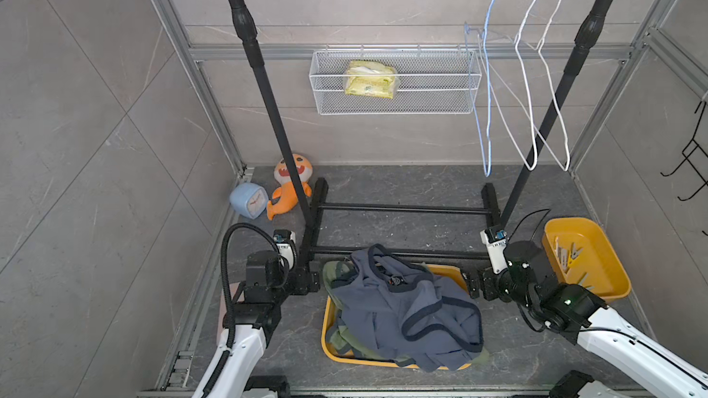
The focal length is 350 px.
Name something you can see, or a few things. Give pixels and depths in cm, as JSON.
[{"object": "white wire mesh basket", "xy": [354, 82], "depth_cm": 88.2}, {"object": "yellow tissue pack", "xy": [364, 77], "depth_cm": 87.9}]
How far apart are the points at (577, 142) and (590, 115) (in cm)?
10.8
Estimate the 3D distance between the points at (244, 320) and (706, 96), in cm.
99.2
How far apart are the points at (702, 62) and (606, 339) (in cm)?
68.0
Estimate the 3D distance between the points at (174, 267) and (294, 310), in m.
0.328
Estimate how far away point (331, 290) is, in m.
0.840
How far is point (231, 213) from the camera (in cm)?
113.3
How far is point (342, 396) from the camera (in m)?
0.786
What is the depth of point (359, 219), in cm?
109.3
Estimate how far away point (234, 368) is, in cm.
50.1
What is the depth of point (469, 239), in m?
1.040
